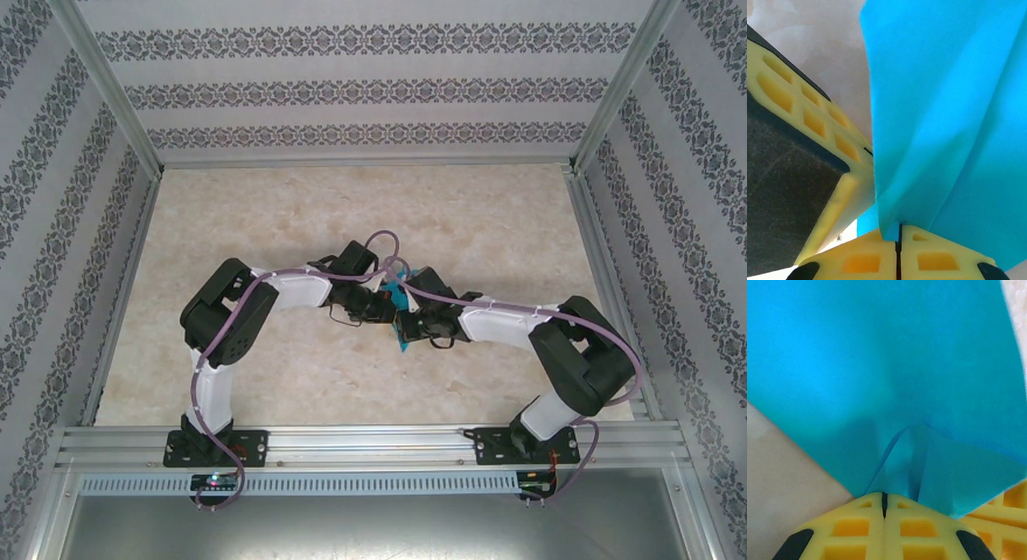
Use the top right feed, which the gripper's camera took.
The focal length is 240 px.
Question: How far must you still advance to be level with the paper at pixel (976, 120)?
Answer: 0.009 meters

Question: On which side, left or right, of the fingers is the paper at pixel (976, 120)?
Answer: right

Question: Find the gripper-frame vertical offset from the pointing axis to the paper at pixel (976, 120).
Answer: up by 0.045 meters

